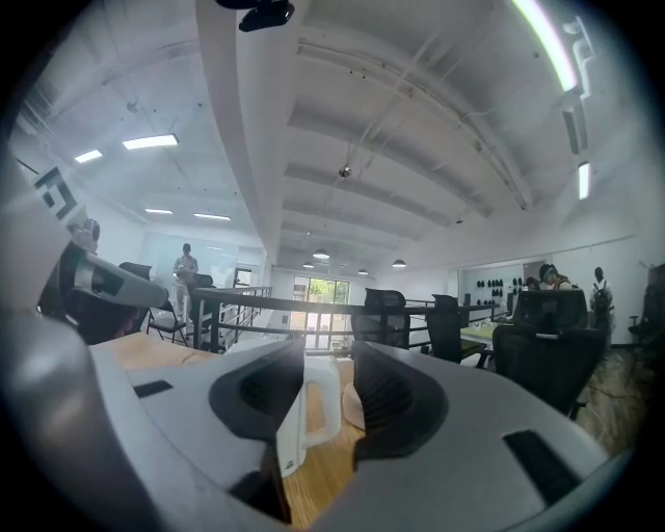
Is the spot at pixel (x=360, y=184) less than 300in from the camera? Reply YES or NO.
YES.
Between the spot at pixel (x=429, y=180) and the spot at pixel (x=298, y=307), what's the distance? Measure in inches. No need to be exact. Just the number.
134
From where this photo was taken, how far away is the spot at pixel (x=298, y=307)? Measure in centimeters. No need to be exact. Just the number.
113
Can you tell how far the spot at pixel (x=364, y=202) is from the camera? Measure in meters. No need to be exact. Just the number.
4.18
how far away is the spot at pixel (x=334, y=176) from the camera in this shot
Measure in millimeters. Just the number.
3376
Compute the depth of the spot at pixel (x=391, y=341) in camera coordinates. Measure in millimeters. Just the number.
1019
